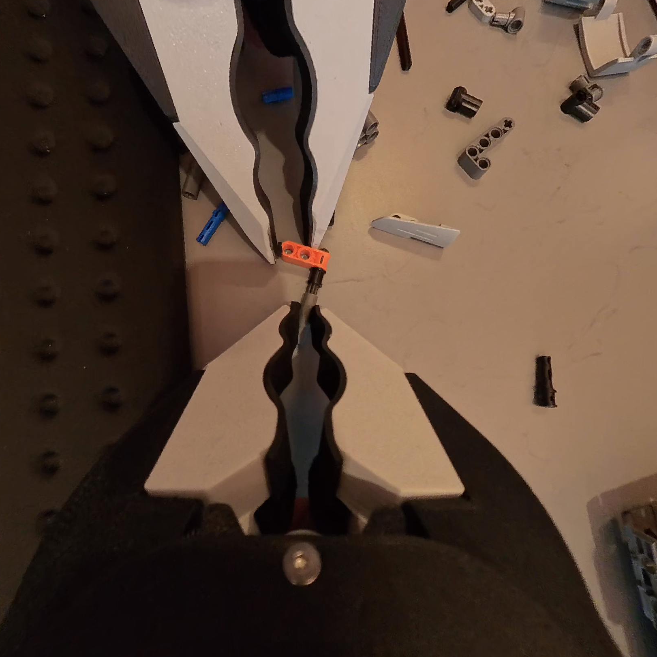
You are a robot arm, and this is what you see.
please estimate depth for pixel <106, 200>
Its depth is about 0.132m.
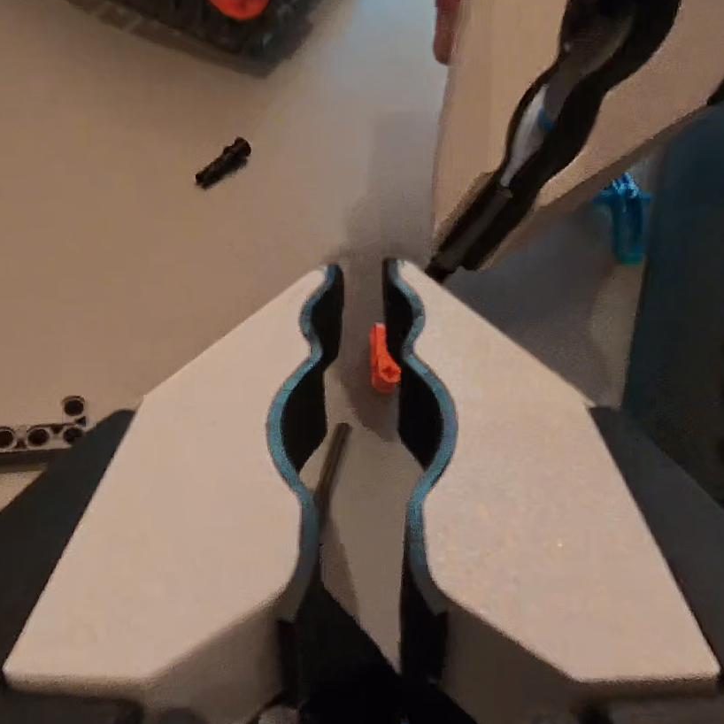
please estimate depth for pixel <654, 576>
Its depth is about 0.072m.
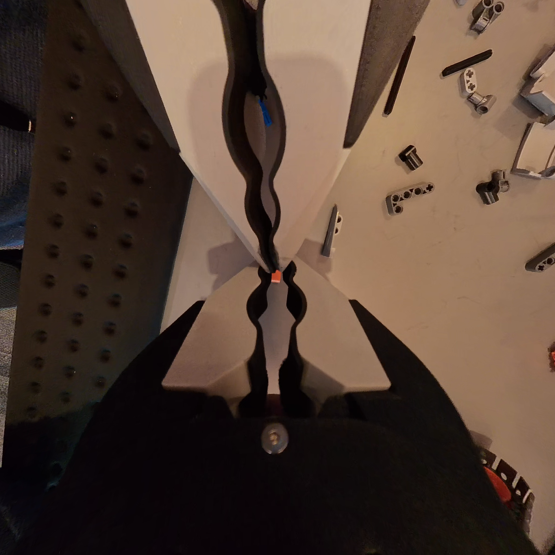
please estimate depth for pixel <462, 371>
Its depth is about 0.197m.
